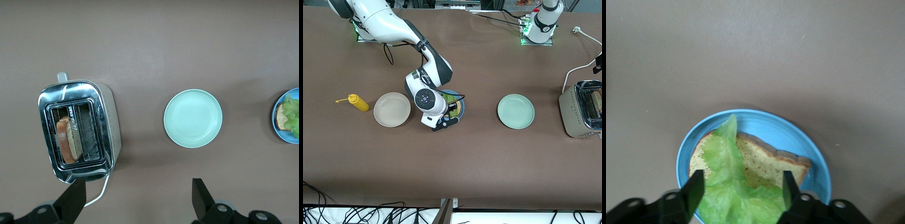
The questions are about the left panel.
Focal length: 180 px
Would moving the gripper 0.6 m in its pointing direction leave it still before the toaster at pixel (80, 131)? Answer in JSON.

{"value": false}

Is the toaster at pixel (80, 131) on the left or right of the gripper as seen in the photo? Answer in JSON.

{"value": "left"}

